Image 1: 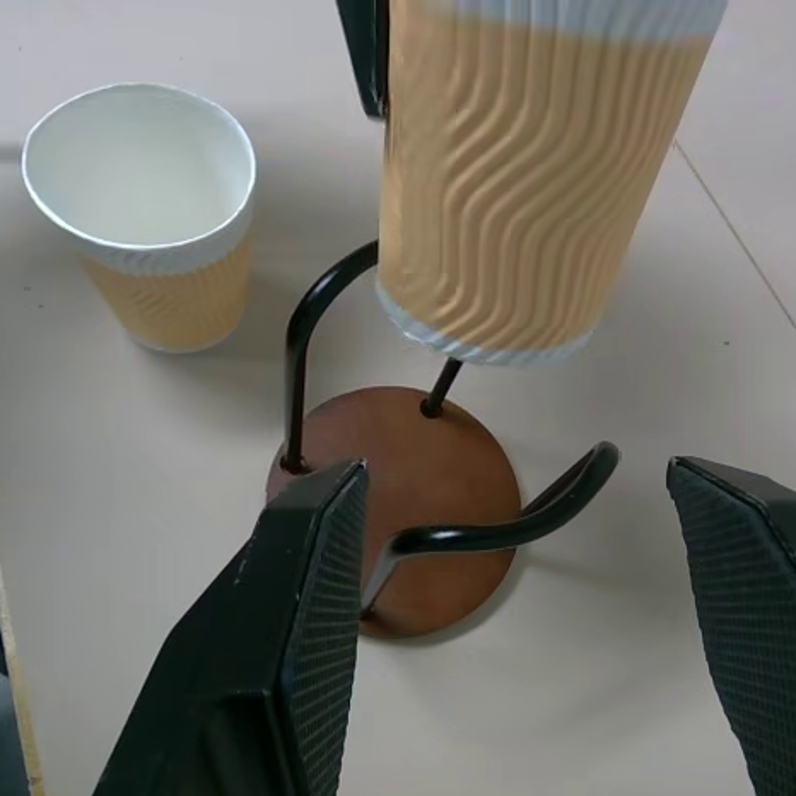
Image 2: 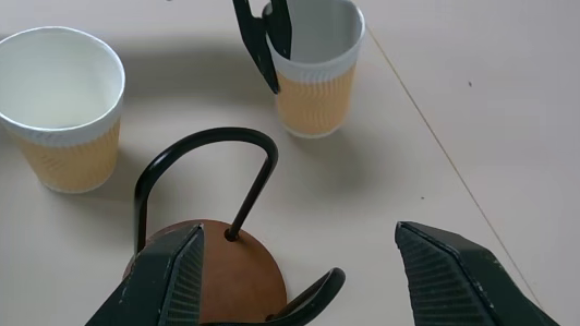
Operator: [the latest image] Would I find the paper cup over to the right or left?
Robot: left
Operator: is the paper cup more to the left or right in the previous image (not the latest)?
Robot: left
